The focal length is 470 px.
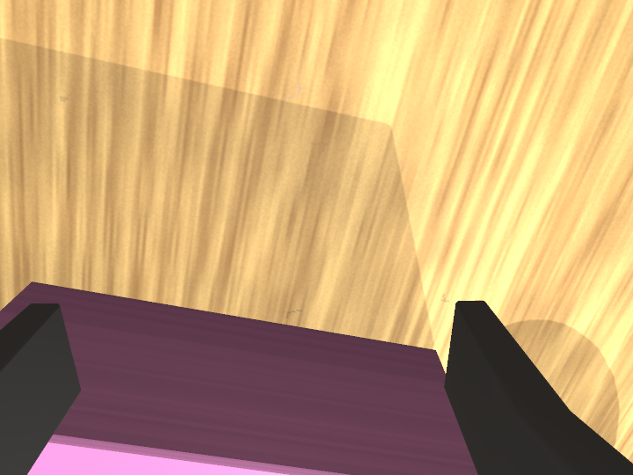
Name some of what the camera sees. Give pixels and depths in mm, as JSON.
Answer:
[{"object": "block", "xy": [240, 396], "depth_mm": 125}]

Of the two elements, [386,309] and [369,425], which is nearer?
[369,425]

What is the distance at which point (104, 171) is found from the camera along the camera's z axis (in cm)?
13.8

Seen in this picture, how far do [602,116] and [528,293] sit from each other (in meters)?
0.059

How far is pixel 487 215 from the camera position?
0.146 metres

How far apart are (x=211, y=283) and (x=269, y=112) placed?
59 mm

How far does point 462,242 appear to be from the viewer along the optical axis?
150mm

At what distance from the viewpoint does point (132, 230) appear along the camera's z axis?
14.5cm

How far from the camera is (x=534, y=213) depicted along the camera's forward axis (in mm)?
146

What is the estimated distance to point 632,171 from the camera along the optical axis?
0.464ft

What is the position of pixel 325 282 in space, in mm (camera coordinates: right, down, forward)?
(3, 15, 154)

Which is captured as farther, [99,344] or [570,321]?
[570,321]

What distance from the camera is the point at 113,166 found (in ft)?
0.449

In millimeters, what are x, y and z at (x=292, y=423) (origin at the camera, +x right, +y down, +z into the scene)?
(-6, 47, 120)

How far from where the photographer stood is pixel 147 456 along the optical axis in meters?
0.104

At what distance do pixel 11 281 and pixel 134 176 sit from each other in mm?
57
